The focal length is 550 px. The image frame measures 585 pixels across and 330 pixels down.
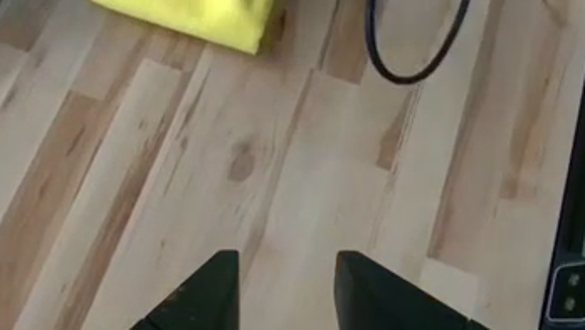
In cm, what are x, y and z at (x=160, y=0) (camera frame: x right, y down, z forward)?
(-10.8, -13.3, 43.8)

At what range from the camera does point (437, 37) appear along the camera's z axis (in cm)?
48.5

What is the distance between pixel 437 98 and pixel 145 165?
24.6cm

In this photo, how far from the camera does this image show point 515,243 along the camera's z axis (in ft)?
1.420

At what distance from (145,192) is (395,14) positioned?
26.5cm

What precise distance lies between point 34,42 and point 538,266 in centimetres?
43.7

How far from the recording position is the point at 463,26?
19.40 inches

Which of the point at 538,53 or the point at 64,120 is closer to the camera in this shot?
the point at 64,120

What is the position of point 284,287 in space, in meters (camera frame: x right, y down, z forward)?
(-0.006, 0.089, 0.397)

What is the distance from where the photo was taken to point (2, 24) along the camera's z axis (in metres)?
0.435

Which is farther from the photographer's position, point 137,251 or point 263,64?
point 263,64

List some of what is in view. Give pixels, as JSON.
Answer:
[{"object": "black cable", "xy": [372, 17]}]

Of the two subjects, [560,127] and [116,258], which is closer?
[116,258]

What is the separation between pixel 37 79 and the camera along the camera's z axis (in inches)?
16.65

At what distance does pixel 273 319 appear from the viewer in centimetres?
38.8

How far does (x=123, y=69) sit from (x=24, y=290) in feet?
0.614

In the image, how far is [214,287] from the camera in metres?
0.084

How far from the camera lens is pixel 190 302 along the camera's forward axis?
7.9 centimetres
